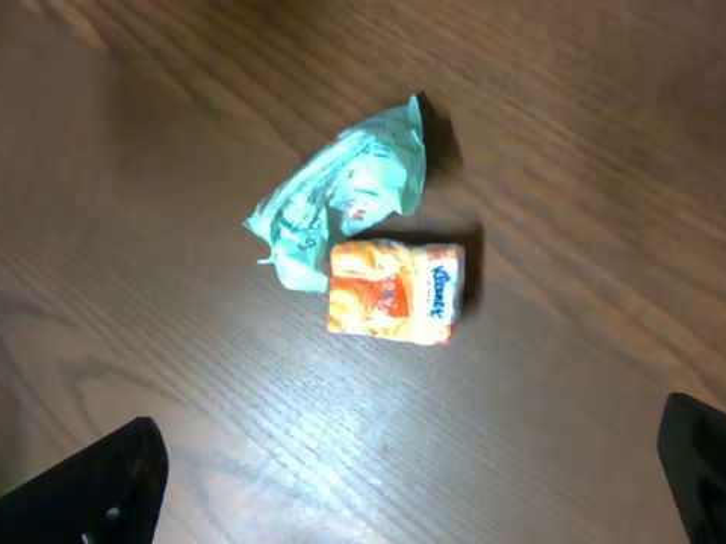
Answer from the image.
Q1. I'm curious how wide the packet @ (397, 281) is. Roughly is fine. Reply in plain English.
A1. About 7 cm, judging by the image.

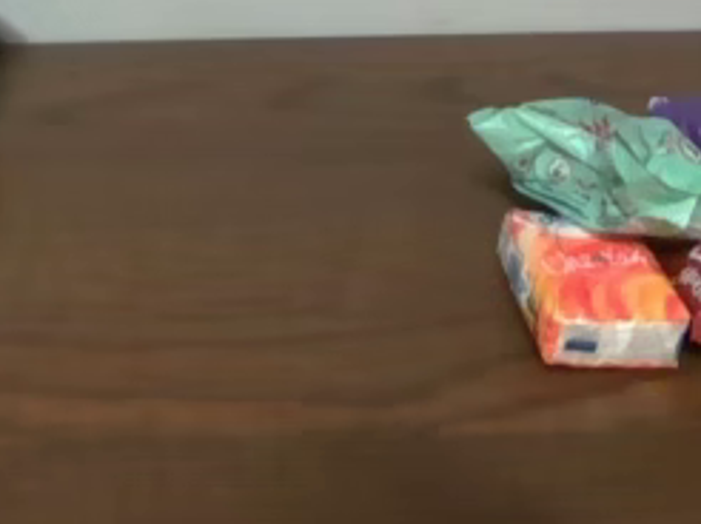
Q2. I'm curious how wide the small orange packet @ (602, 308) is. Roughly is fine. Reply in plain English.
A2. About 6 cm, judging by the image.

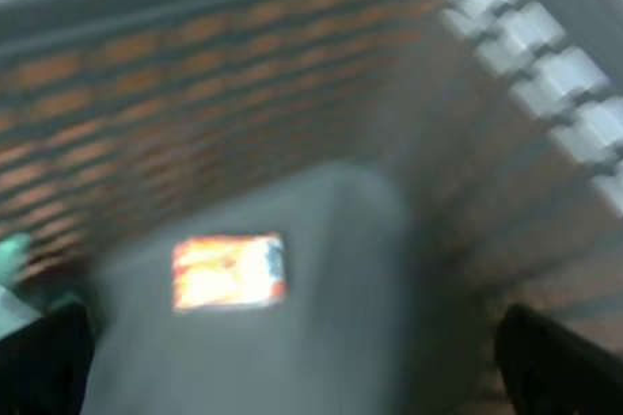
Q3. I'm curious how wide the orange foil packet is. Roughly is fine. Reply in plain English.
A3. About 5 cm, judging by the image.

